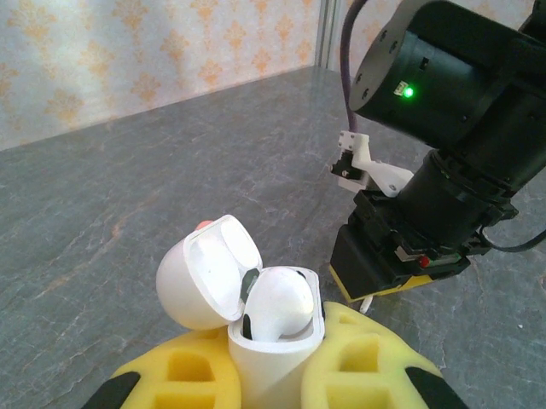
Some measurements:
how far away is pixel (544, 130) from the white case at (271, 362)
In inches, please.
7.8 inches.
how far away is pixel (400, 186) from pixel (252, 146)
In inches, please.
12.2 inches.
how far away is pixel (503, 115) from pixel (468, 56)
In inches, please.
1.7 inches.
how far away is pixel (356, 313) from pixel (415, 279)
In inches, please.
8.4 inches.
